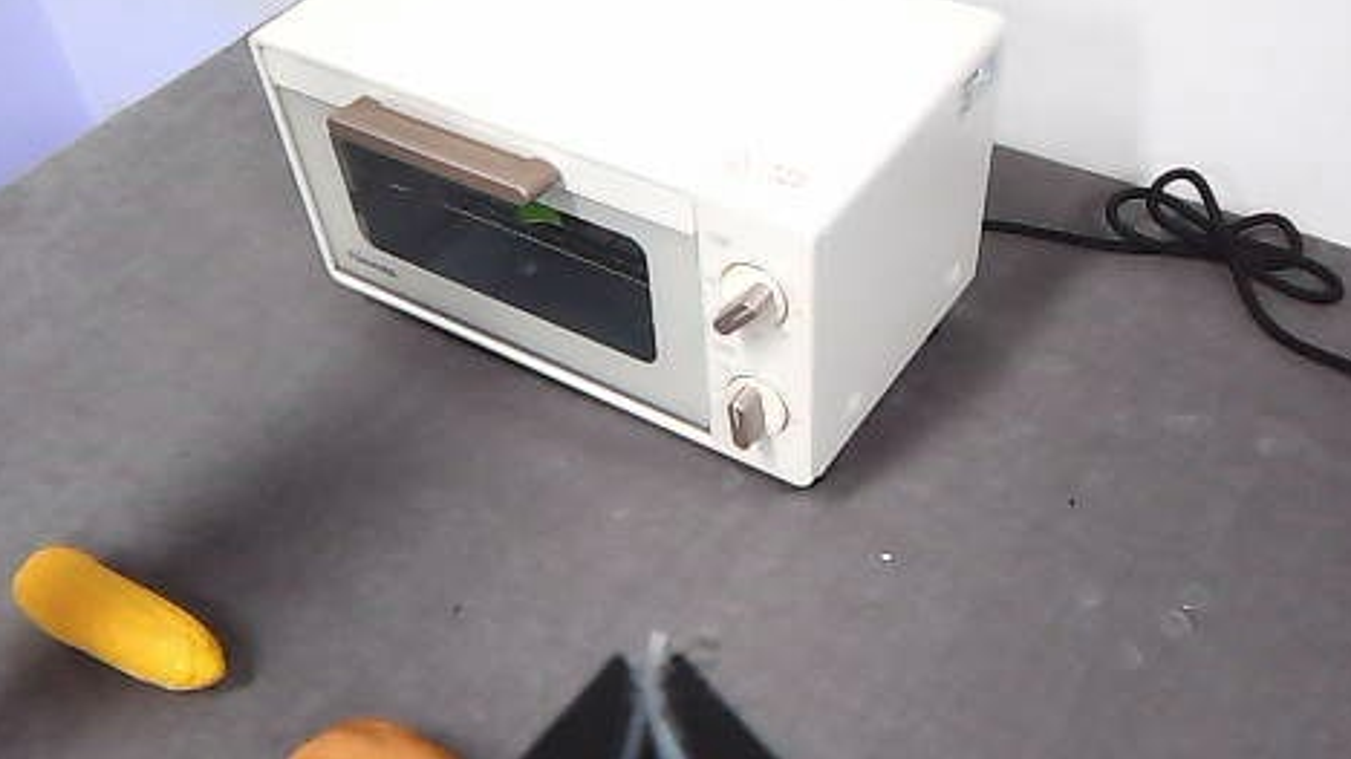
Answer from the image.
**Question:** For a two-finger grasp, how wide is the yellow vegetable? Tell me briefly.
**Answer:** Roughly 1.7 inches.

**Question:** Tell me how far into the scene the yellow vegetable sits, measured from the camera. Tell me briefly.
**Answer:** Estimated at 26.0 inches.

